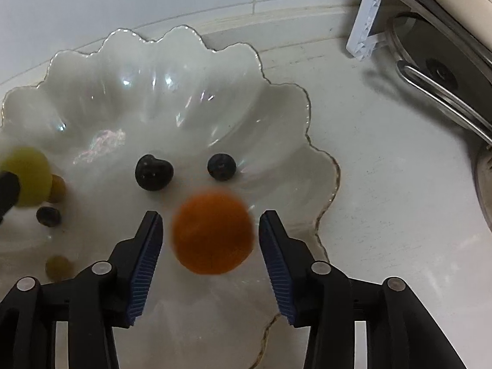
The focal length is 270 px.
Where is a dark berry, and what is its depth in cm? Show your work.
Location: (152, 173)
Edge pixels: (135, 167), (170, 180)
Span in the image = sqrt((170 - 135)^2 + (180 - 167)^2) = 37 px
Real span ≈ 2.9 cm
Distance from the camera = focal length * real span / span in the image = 270 * 2.9 / 37 = 21.2 cm
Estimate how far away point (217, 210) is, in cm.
10.7
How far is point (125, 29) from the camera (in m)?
0.24
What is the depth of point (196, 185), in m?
0.21
